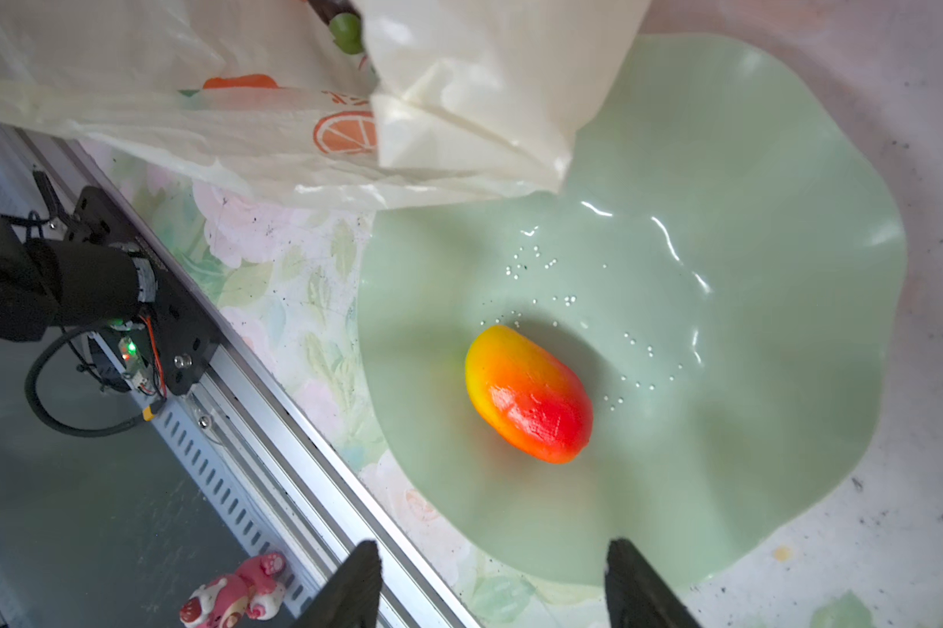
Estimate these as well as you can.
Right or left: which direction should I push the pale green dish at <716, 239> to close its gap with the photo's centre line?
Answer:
left
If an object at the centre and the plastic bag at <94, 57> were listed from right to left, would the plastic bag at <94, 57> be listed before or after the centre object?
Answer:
after
